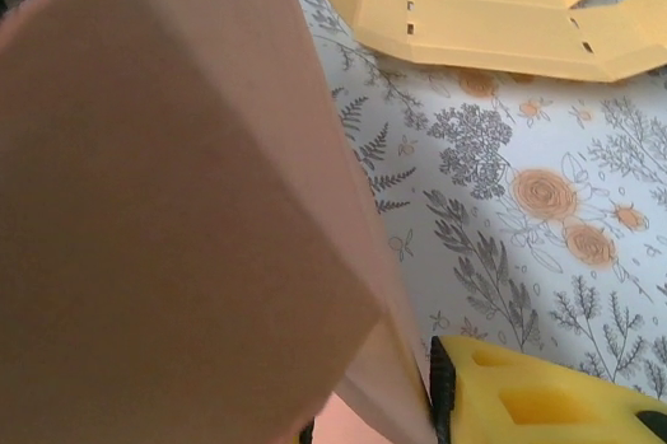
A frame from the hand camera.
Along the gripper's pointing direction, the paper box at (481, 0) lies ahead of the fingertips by 408 millimeters.
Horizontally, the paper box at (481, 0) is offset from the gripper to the right.
